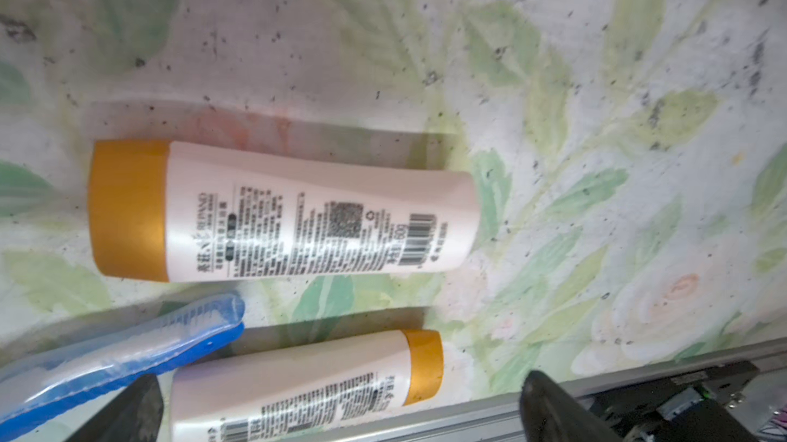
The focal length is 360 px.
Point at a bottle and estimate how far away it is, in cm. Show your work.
Position in the image: (196, 211)
Edges: (88, 203), (474, 240)
Span in pixels = √((474 - 88)² + (240 - 203)²) = 388 px
Real span ≈ 11.6 cm
Depth = focal length · real span / span in pixels = 360 · 11.6 / 388 = 10.8 cm
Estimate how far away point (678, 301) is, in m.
0.255
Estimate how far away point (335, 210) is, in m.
0.109
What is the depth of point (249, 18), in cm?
10.1
